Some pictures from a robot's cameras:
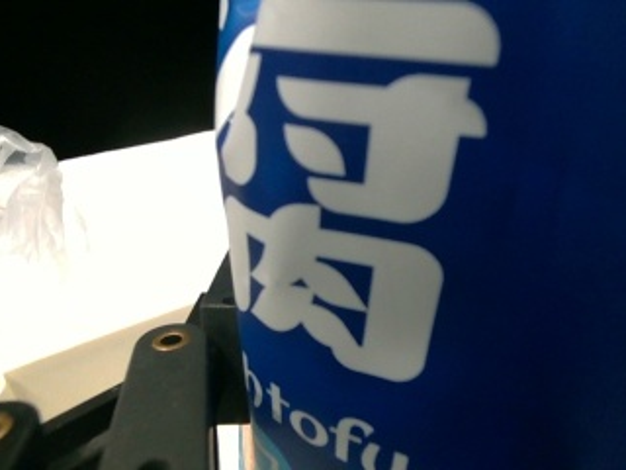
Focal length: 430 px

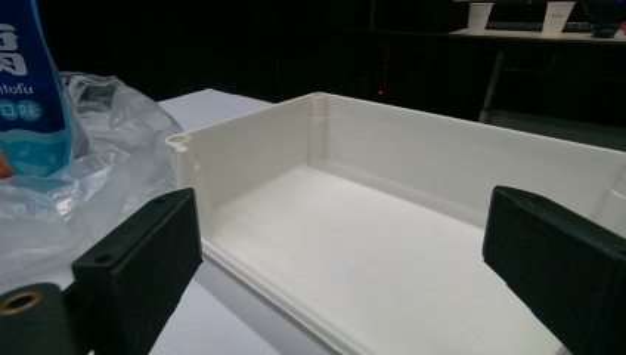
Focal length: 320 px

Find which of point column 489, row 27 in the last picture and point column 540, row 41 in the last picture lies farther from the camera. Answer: point column 489, row 27 in the last picture
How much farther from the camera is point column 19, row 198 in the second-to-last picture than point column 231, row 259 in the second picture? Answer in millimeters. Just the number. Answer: 70
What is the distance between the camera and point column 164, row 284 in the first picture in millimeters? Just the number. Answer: 352
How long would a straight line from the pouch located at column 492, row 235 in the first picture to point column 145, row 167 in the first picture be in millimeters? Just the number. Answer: 528
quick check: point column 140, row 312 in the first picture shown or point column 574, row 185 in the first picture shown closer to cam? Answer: point column 574, row 185 in the first picture shown
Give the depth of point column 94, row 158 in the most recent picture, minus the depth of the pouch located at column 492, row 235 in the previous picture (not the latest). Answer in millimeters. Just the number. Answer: 200
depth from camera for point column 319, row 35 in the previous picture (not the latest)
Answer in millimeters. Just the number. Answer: 44
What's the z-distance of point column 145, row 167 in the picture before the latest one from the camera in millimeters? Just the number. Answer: 515
